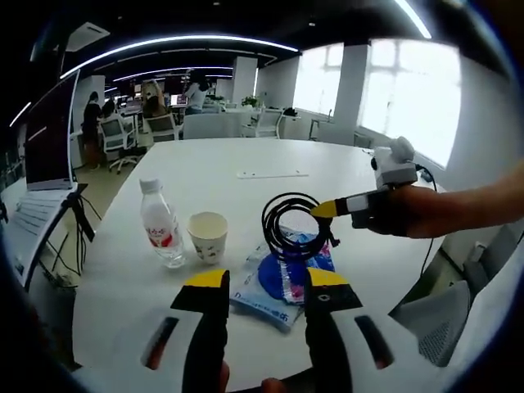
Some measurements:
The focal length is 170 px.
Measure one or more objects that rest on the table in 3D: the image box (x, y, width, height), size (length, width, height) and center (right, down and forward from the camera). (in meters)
white paper cup: [187, 212, 41, 52], [0.066, 0.059, 0.078], [-0.096, 0.081, 0.292] m

